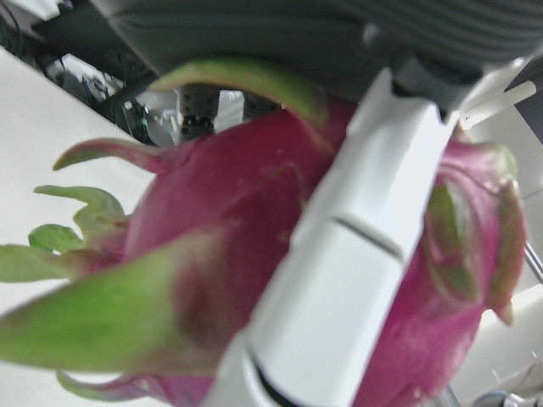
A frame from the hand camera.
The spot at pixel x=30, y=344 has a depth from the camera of 0.090 m.
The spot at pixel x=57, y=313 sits 0.092 m from the camera.
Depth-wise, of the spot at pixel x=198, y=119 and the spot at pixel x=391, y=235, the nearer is the spot at pixel x=391, y=235.
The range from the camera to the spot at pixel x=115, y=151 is 0.145 m.
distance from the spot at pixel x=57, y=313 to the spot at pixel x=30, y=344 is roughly 0.009 m
